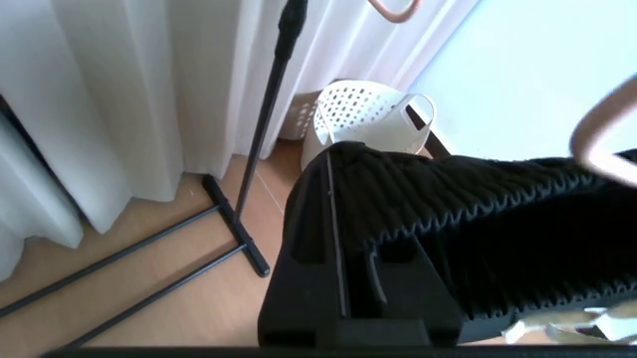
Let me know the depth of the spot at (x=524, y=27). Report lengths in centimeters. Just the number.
112.2
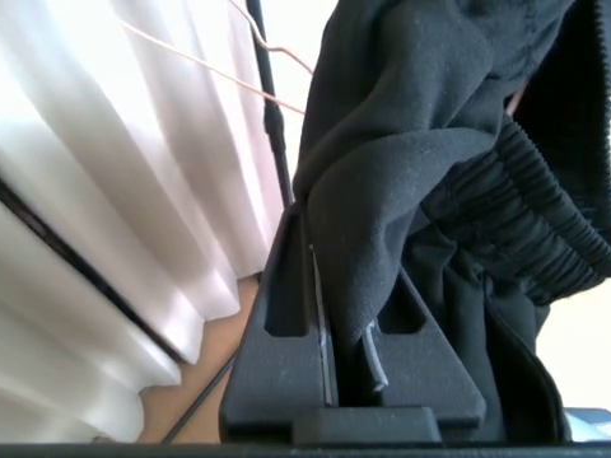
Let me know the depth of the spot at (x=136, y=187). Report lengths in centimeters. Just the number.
75.7
